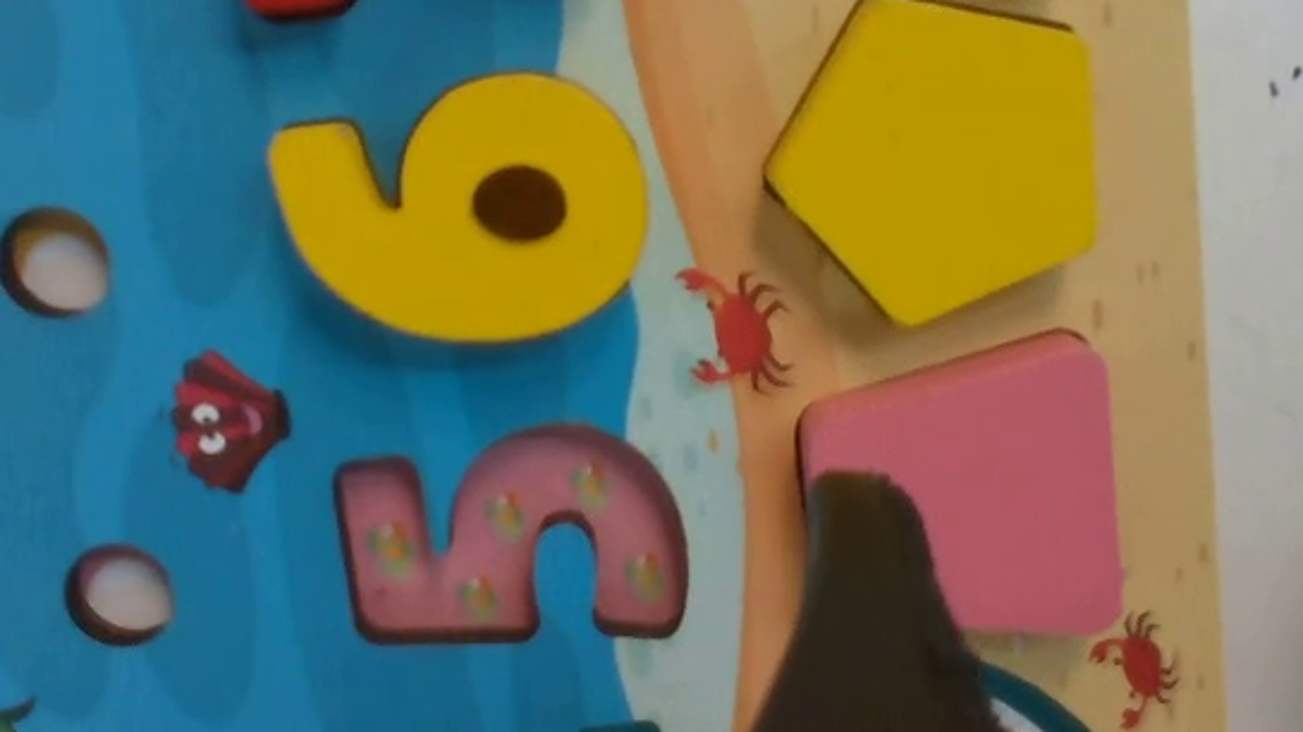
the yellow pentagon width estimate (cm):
3.4
